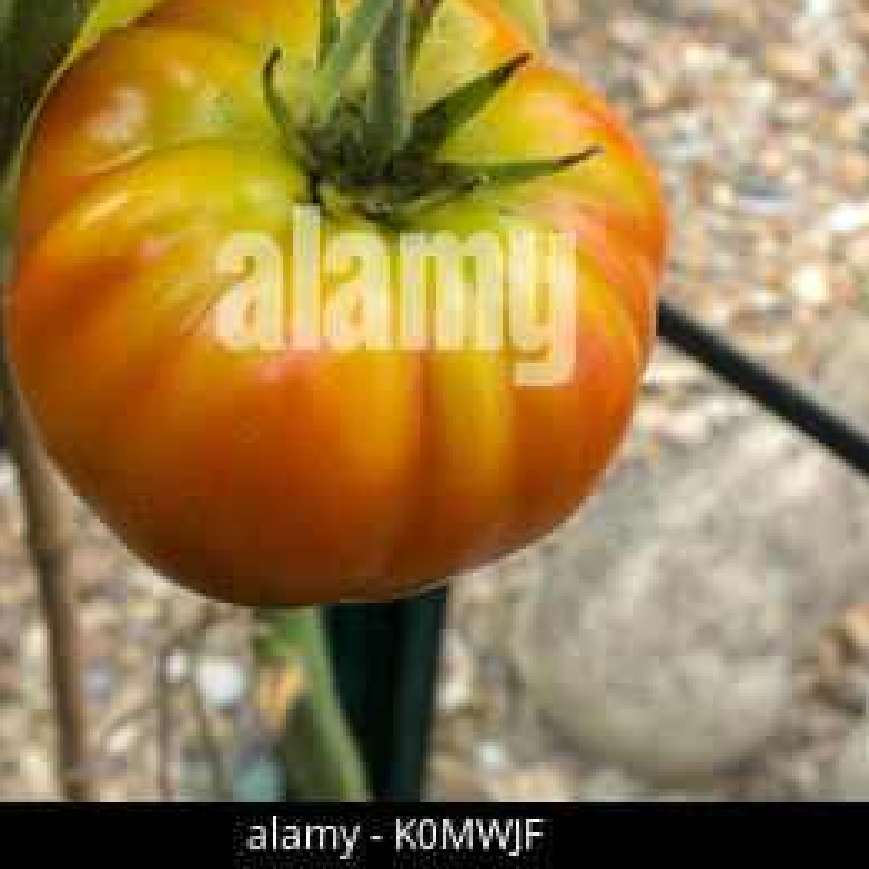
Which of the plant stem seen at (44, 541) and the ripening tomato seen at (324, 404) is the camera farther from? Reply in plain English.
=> The plant stem, it's more distant.
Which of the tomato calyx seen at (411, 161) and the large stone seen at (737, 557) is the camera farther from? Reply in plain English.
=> The large stone, it's more distant.
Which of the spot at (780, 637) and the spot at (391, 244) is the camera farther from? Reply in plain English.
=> The spot at (780, 637), it's more distant.
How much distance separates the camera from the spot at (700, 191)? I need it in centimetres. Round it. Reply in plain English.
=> The camera is 118 cm from the spot at (700, 191).
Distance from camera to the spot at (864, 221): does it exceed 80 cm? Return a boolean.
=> true
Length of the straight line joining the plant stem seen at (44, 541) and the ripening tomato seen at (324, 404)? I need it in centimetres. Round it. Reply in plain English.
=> They're about 22 cm apart.
